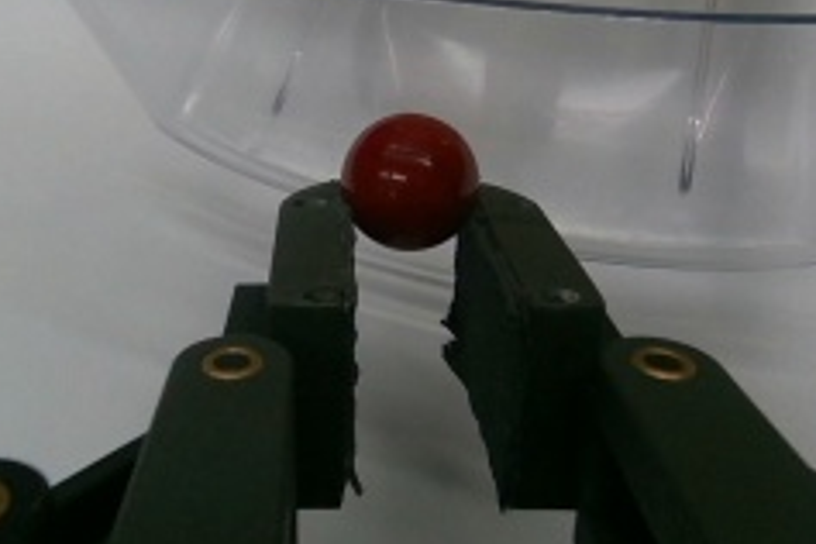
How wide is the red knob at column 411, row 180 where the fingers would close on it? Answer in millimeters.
18 millimeters
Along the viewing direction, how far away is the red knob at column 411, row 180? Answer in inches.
3.7 inches
